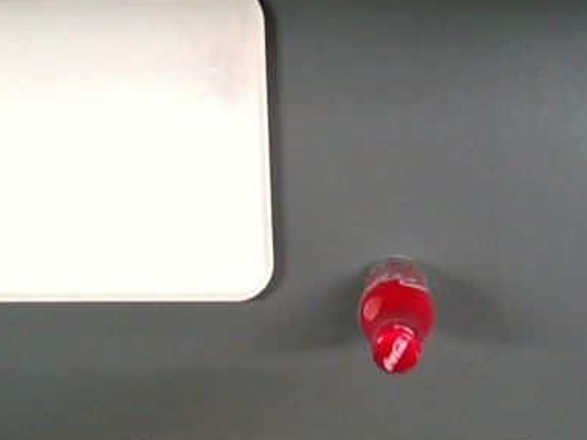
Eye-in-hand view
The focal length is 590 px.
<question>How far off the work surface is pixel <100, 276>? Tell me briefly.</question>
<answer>It's 0.0 centimeters up.</answer>
